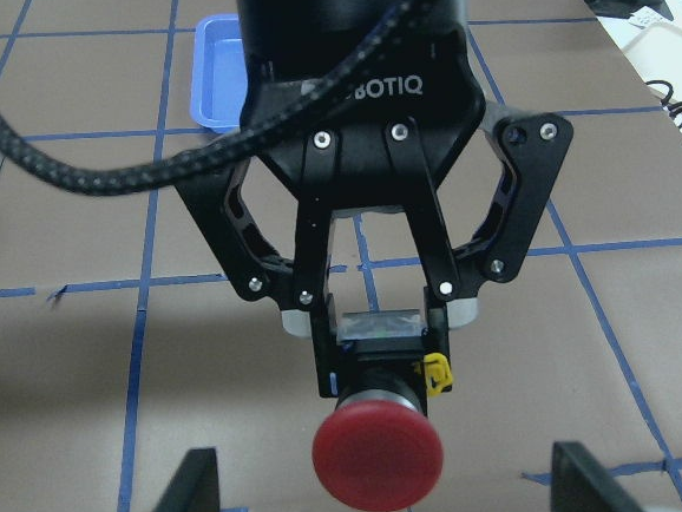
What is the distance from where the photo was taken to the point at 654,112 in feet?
2.60

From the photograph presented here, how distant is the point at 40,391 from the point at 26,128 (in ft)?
1.26

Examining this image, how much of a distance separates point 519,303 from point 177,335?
358 millimetres

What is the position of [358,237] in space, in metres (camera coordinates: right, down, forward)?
(0.020, -0.021, 0.632)

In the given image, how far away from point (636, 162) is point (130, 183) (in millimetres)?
745

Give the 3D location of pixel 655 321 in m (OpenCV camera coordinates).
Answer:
(0.334, 0.070, 0.580)

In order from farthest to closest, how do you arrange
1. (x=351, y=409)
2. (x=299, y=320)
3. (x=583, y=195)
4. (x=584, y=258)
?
(x=583, y=195), (x=584, y=258), (x=299, y=320), (x=351, y=409)

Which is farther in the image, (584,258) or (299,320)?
(584,258)

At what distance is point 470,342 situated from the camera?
0.56 m

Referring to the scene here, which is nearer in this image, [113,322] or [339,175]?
[339,175]

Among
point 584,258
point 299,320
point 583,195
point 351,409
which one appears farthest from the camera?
point 583,195

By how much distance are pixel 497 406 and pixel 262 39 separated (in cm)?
44.1

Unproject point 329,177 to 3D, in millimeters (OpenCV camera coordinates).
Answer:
(-4, -26, 184)

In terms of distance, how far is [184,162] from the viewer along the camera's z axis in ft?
0.46

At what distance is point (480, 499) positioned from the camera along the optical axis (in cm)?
46.6

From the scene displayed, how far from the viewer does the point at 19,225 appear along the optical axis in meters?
0.62

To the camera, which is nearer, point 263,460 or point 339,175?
point 339,175

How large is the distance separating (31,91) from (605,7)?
990 mm

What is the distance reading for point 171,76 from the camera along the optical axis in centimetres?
79.6

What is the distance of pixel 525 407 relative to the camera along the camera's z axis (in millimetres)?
517

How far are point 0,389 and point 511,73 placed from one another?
30.42 inches

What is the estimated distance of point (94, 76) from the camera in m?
0.79

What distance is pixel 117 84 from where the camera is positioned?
0.78 m
